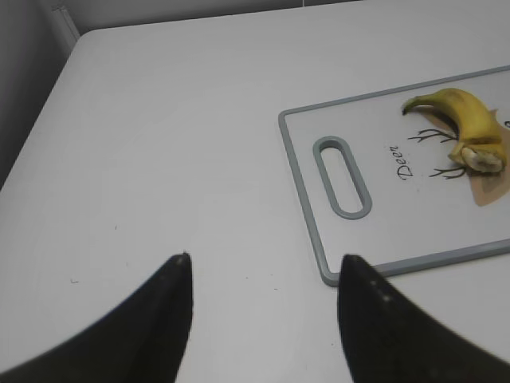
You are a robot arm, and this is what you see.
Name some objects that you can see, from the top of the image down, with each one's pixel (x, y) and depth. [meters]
1. yellow banana: [480, 147], 0.391 m
2. white cutting board: [413, 213], 0.383 m

